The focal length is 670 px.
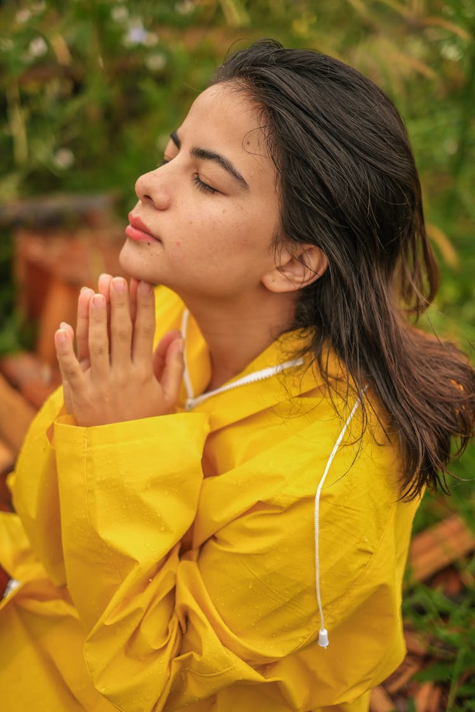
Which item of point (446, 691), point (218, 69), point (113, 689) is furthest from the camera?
point (446, 691)

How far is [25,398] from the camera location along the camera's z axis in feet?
8.67

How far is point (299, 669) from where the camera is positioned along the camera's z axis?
4.94ft

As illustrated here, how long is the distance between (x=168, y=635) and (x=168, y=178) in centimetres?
97

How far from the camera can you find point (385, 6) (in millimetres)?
3379

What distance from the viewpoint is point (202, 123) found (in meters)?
1.44

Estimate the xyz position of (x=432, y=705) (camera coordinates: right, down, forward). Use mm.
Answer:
(573, 1030, 1982)

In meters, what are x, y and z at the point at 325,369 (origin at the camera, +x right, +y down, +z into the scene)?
(0.20, 0.03, 1.50)

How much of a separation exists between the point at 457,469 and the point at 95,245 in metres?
1.94

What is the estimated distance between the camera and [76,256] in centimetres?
318

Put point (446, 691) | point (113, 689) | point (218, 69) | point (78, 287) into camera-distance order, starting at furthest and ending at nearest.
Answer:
point (78, 287), point (446, 691), point (218, 69), point (113, 689)

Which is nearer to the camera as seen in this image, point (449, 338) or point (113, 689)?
point (113, 689)

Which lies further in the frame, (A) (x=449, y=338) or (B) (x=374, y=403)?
(A) (x=449, y=338)

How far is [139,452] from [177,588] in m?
0.31

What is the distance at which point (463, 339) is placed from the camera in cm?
263

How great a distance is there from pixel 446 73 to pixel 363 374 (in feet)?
8.69

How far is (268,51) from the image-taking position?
1488 millimetres

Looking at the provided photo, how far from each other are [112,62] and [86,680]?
3.05m

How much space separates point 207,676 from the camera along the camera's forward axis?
1.36m

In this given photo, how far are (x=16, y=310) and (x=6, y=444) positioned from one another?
1021mm

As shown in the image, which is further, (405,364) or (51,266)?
(51,266)

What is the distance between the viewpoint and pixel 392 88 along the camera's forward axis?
279 centimetres

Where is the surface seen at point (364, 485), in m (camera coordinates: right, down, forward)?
(0.27, 0.27, 1.41)
